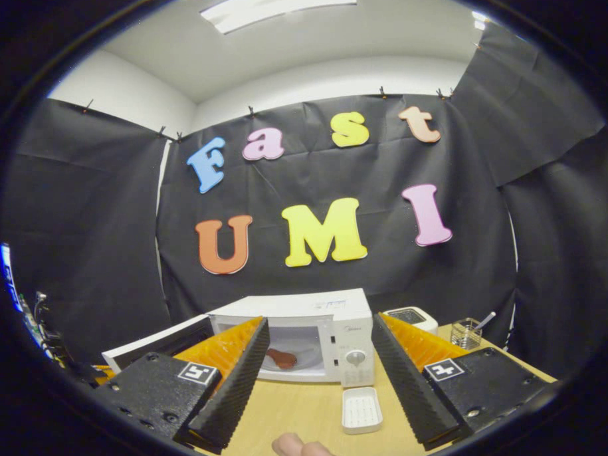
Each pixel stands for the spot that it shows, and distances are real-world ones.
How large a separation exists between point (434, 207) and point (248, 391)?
3.203ft

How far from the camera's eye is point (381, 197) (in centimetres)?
90.3

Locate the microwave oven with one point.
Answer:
(308, 339)

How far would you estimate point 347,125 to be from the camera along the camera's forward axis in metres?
1.022

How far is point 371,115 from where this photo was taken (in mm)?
1008

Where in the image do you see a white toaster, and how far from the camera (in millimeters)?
(411, 316), 506 millimeters

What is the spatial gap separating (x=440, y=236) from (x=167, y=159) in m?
1.539

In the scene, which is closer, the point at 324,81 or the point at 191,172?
the point at 191,172

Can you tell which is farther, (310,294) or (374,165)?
(374,165)

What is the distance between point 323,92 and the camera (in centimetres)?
123.0

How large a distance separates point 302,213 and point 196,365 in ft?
3.015

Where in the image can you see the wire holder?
(468, 332)

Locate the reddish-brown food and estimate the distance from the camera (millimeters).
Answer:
(282, 357), 522 millimeters

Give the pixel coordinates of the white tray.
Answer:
(361, 410)

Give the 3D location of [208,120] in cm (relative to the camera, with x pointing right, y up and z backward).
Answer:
(-82.9, 105.1, -149.3)

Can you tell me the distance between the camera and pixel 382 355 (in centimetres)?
10.7

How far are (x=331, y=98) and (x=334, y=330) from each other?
1348mm

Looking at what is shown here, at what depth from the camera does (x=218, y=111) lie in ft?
4.909

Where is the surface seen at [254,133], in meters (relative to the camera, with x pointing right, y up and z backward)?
(-0.285, 0.612, -1.096)

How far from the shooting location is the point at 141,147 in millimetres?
997

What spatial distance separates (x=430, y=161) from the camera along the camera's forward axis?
86.4 cm

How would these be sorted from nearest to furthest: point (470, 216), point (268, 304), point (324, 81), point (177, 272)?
point (268, 304), point (470, 216), point (177, 272), point (324, 81)
